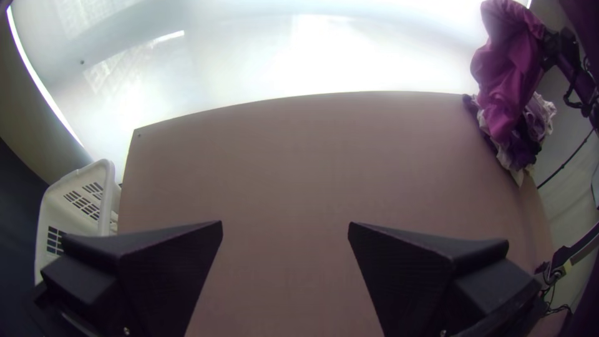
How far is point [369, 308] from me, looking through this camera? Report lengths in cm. 25.1
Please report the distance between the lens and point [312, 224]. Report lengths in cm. 32.0
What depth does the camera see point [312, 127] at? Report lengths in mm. 420
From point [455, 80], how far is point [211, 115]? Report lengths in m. 0.912
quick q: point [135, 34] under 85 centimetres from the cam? Yes
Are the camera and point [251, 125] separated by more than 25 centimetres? Yes
